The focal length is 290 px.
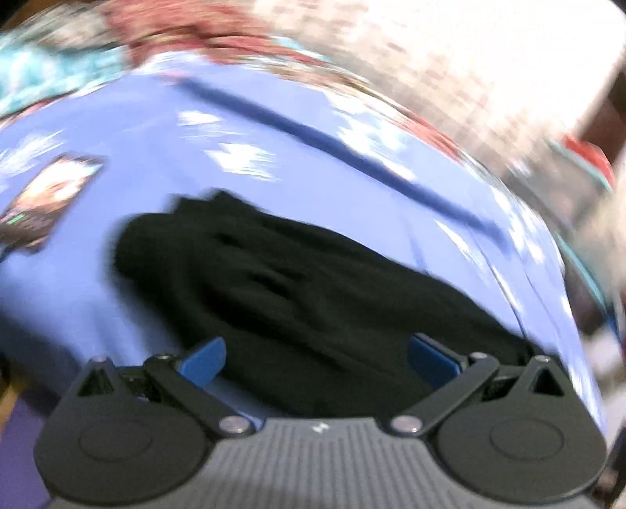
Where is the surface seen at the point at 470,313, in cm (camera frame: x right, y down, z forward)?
(19.9, 6.1, 34.8)

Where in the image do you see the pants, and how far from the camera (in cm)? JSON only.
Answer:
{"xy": [313, 289], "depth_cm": 23.9}

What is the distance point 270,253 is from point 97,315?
0.475 ft

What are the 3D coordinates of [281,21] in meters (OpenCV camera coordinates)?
(-0.192, -1.169, 1.003)

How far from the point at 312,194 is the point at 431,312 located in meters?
0.245

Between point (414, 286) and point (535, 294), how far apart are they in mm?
597

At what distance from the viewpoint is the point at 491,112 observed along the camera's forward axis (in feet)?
3.883

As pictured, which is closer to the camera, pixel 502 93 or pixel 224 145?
pixel 224 145

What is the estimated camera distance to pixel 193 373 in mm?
95

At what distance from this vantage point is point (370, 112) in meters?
0.699

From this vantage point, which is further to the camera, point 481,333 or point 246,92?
point 246,92

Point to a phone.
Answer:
(47, 195)

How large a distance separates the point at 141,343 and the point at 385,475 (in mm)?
183

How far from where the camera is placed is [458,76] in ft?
3.609

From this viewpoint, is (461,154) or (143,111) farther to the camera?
(461,154)

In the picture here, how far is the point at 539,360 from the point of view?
3.04 inches

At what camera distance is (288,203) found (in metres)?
0.381

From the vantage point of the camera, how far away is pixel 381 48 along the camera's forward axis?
1069 millimetres

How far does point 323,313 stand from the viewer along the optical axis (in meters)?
0.227
